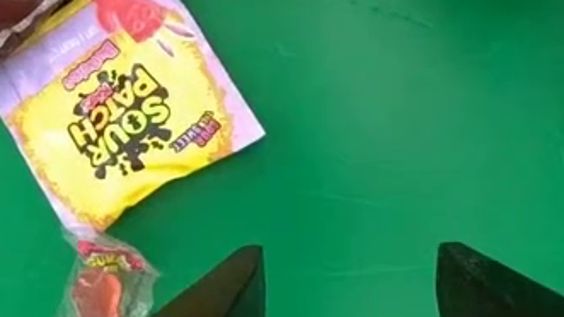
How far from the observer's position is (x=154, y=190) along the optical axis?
20.0 centimetres

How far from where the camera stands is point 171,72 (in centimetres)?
20.3

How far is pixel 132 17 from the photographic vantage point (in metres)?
0.207

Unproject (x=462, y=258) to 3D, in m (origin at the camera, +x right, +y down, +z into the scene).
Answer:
(0.031, 0.017, 0.094)

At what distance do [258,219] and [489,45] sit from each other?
11.1cm

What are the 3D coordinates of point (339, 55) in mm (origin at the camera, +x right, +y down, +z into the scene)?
(22, -39, 211)

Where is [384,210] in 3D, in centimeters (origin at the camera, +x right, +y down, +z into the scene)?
(3.9, 2.0, 21.1)

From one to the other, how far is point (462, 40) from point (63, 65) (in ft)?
0.495

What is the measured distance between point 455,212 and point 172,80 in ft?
0.385

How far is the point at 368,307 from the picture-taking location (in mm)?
210

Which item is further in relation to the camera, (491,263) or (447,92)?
(447,92)

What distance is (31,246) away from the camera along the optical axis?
0.211 meters

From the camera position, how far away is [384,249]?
21.1 centimetres

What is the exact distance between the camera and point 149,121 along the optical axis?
20.0 cm

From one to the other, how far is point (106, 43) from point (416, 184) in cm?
12.8

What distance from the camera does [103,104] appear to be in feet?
0.674

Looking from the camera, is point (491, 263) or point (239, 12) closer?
point (491, 263)

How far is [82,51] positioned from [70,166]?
0.043m

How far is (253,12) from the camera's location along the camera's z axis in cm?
21.2

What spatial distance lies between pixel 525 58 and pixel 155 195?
0.151m
